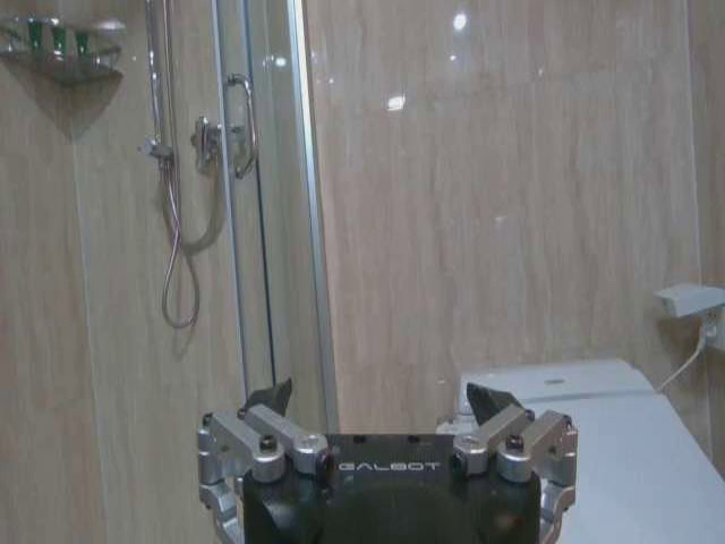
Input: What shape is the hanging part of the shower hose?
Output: A narrow U-shaped loop
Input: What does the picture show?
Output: A robot gripper is in a bathroom with beige walls, a glass-enclosed shower on the left and a white toilet on the right.
Input: What's the depth of pixel column 185, row 236 in this frame? (in inches) No need to be exact. Leave out the unit.
Output: 47
Input: How far does the camera sit from pixel column 307, row 176? (in inches) No need to be exact. Leave out the unit.
Output: 44
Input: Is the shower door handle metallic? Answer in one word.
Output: Yes
